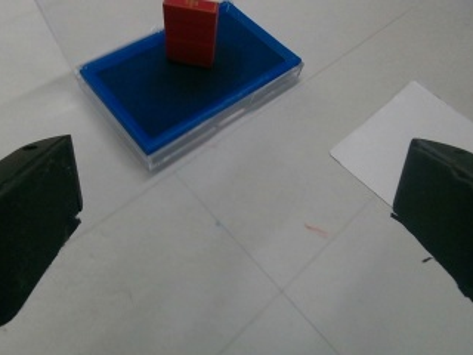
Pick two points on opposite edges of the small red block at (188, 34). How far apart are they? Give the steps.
Physical span ~ 3.2 cm
Endpoints: (166, 34), (216, 34)
Span in the image = 216 - 166 = 50 px
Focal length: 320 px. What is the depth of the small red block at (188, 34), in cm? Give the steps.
Depth = focal length * physical span / span in the image = 320 * 3.2 / 50 = 20.5 cm
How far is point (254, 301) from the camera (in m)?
0.164
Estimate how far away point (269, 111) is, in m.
0.226
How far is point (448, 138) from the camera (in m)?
0.225
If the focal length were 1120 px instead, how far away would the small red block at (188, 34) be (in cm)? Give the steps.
Depth = focal length * physical span / span in the image = 1120 * 3.2 / 50 = 71.7 cm
